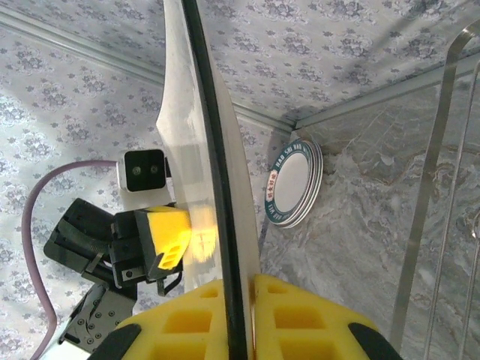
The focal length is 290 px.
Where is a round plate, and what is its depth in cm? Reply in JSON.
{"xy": [290, 174], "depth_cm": 64.4}
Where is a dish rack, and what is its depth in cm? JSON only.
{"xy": [442, 118], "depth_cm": 25.2}
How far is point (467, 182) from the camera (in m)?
0.321
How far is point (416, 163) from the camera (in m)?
0.389
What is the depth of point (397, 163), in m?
0.417
